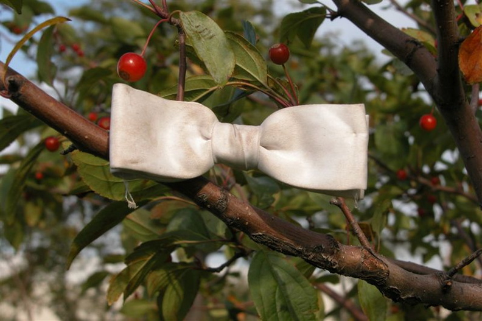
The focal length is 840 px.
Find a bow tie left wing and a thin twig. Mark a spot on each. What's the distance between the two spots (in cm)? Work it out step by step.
Bow tie left wing: pixel (159, 137), depth ~ 34.7 cm
Thin twig: pixel (181, 65), depth ~ 36.4 cm
Difference in the image plane ~ 3.3 cm
Depth difference = 36.4 - 34.7 = 1.7 cm
Distance = sqrt(difference in the image plane**2 + depth difference**2) = sqrt(3.3**2 + 1.7**2) = 3.7 cm
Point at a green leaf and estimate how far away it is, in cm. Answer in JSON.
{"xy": [108, 181], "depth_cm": 42.7}
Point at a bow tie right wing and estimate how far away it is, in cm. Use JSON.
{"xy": [317, 148], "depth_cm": 35.7}
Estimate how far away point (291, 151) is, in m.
0.361
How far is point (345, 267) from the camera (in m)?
0.377
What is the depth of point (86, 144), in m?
0.340
